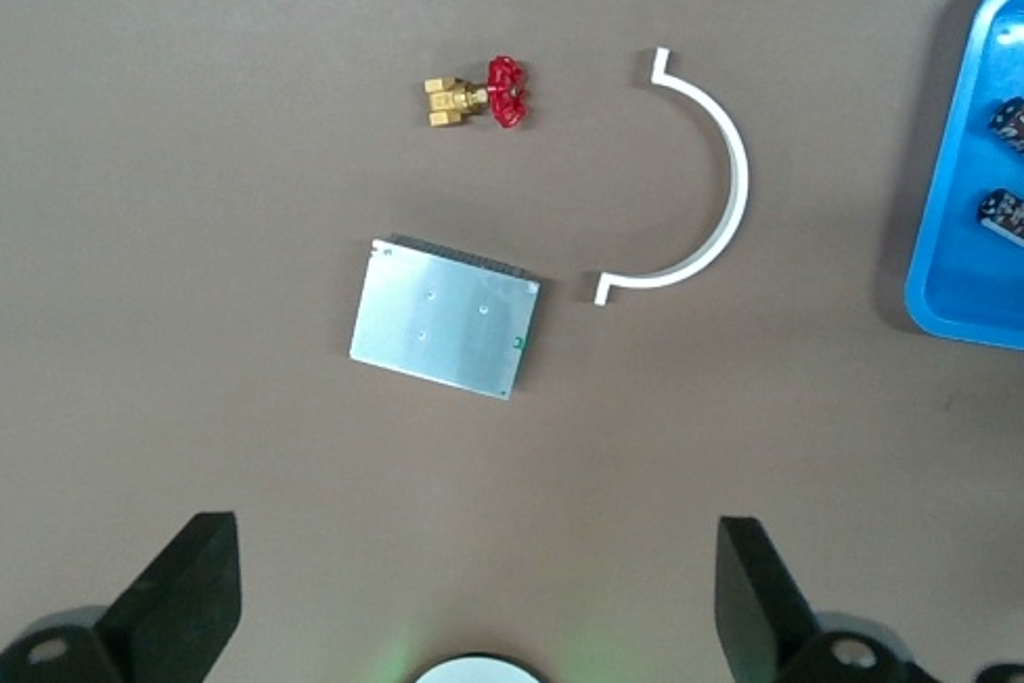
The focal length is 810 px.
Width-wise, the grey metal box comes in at 12.8 centimeters.
